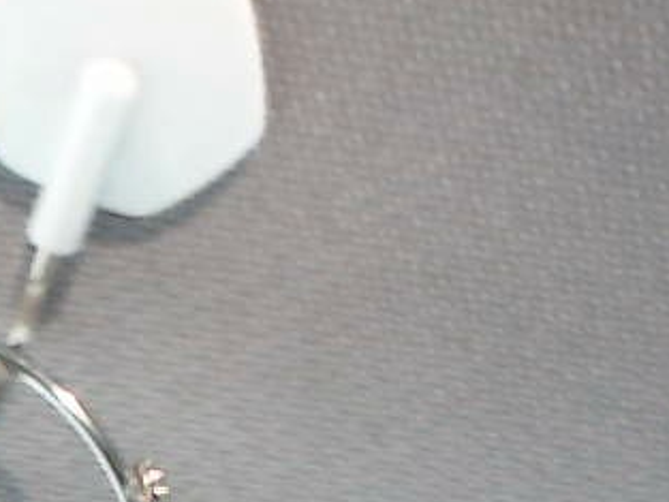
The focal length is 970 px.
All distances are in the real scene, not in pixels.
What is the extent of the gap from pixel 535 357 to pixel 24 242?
0.061m

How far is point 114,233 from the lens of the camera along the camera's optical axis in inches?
4.27

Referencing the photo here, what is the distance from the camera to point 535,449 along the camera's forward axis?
0.125 meters

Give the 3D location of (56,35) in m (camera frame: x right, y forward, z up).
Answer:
(-0.027, 0.093, 0.021)

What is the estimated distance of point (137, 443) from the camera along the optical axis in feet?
0.406

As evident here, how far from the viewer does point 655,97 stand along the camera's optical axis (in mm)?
101

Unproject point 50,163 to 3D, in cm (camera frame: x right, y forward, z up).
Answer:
(-3.0, 10.1, 0.9)

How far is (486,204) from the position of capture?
10.7cm

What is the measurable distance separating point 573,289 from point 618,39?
0.029 metres

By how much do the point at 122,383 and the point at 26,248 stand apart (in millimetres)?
21

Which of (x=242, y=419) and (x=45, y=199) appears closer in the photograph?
(x=45, y=199)

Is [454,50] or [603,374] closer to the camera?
[454,50]

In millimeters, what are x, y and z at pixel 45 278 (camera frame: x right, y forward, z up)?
(-33, 111, -3)

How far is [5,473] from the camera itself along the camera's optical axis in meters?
0.126

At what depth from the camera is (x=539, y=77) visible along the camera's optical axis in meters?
0.100

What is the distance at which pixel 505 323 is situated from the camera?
0.378 feet

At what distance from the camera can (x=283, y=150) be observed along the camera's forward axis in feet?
0.339

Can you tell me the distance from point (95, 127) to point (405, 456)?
0.058 metres

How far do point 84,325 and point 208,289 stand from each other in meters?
0.016
